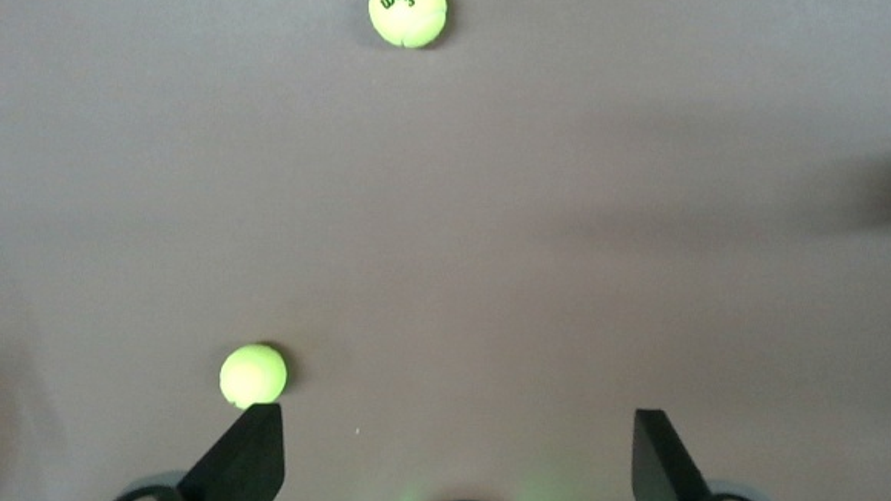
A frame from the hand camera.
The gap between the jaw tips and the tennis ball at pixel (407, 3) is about 42.7 cm.
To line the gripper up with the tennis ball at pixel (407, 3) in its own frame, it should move 6.6 cm left and 21.3 cm up.
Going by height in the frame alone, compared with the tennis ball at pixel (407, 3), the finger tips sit lower.
